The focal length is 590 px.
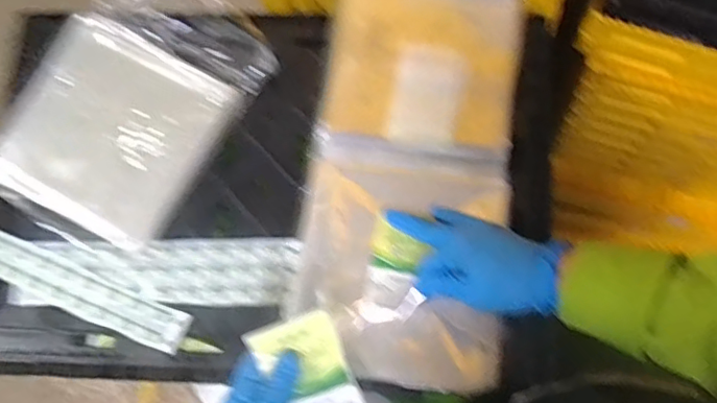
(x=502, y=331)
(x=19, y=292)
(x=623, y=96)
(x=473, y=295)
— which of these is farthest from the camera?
(x=623, y=96)

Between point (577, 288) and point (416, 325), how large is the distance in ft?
0.543

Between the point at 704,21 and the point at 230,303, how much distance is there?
0.540m

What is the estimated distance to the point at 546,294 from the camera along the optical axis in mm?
465

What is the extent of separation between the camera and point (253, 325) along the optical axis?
59.1 centimetres

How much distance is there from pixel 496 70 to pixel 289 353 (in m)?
0.347

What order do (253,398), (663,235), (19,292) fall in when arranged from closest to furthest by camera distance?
(253,398), (19,292), (663,235)

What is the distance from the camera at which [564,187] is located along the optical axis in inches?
38.79

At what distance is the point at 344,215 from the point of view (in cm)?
58.7

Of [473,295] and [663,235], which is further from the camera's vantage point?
[663,235]

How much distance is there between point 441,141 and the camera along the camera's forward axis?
1.897ft

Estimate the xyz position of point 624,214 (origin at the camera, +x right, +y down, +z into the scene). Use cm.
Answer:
(47.0, 2.3, 99.4)

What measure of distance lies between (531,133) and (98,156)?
1.471 ft

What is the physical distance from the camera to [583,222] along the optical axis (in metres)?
1.042

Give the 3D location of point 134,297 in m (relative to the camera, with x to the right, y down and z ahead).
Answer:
(-0.219, 0.094, 0.604)

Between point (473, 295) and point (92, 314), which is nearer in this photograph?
point (473, 295)

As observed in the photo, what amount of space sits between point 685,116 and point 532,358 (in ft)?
1.246

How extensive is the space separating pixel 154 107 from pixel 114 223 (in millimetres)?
127

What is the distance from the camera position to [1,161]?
643 mm

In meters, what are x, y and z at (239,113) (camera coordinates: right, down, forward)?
(-0.121, -0.092, 0.627)

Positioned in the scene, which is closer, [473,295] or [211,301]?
[473,295]

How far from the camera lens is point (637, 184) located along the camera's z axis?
924 mm

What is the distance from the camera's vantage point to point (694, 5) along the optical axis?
53.1cm
